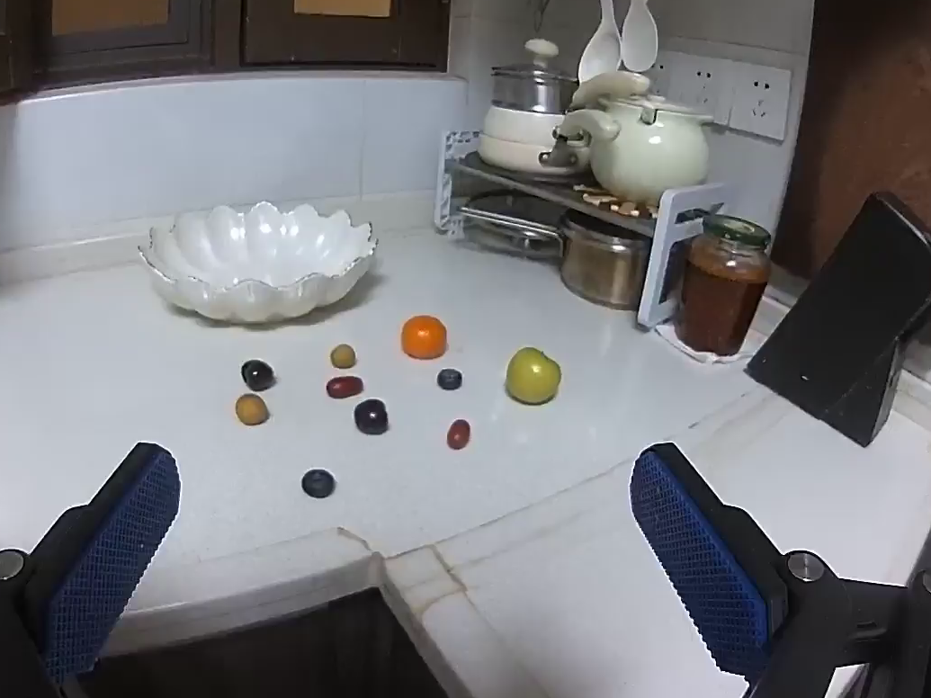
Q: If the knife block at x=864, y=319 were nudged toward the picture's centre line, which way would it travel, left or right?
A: left
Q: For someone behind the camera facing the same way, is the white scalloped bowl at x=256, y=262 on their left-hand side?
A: yes
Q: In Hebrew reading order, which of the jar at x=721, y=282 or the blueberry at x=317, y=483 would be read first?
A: the jar
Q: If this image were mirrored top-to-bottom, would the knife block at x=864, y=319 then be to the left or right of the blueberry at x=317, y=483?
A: right
